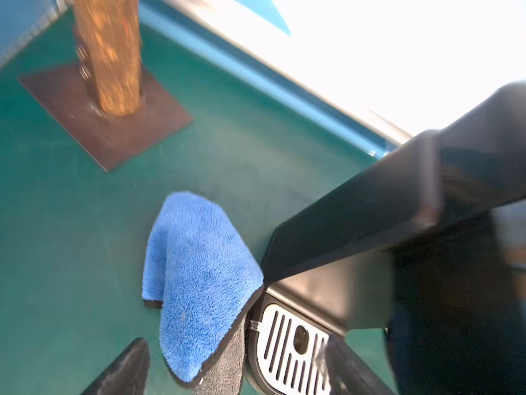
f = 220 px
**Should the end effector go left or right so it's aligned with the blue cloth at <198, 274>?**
Left

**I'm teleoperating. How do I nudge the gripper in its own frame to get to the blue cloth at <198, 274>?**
Left 3.0 cm; down 3.1 cm; forward 6.2 cm

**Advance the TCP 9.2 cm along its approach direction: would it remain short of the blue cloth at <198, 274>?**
No

